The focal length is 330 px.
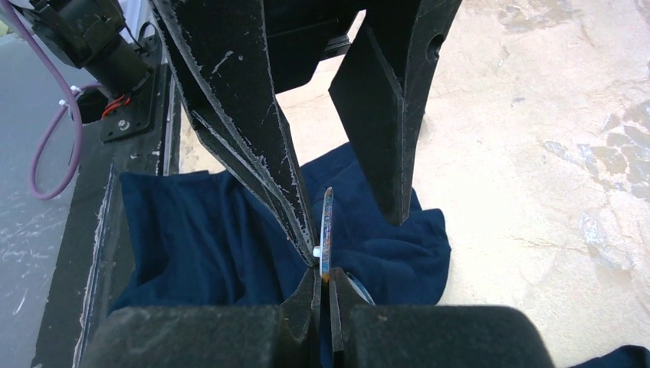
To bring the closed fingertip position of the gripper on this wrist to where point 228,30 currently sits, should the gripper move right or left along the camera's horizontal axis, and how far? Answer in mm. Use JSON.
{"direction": "left", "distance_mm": 21}

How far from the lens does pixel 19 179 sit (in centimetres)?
42.9

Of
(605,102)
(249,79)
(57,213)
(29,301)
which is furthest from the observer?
(57,213)

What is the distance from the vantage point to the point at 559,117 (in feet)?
1.011

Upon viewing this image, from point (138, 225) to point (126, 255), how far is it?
0.042 meters

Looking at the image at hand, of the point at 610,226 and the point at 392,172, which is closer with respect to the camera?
the point at 392,172

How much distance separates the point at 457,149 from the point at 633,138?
0.145 metres

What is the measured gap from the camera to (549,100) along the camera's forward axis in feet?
1.045

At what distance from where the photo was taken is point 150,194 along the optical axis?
34.8 cm

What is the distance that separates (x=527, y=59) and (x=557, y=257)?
215 millimetres

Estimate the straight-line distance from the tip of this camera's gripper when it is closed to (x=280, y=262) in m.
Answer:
0.146

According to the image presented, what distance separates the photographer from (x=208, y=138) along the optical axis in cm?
14.1

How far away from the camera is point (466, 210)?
0.286 m

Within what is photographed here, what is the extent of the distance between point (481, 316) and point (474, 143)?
0.312m

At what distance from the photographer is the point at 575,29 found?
0.353 m

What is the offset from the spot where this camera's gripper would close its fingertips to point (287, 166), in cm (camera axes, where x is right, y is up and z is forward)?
(-1.2, 4.3, -3.7)

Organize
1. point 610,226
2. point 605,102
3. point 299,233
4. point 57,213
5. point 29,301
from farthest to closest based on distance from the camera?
point 57,213, point 29,301, point 605,102, point 610,226, point 299,233

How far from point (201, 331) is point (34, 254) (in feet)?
1.512

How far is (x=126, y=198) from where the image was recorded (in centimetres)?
33.3

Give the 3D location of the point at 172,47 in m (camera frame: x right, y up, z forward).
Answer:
(-0.044, 0.039, 0.091)

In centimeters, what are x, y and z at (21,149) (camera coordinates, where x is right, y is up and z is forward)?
(-43.1, 5.3, 45.8)

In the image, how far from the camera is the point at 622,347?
217mm

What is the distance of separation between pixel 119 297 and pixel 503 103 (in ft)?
1.361

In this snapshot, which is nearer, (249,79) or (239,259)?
(249,79)

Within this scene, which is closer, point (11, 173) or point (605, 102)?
point (605, 102)

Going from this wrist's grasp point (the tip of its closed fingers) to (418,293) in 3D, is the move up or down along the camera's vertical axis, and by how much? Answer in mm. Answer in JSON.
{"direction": "down", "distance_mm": 43}

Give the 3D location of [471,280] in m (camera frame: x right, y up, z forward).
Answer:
(0.109, -0.072, 0.257)
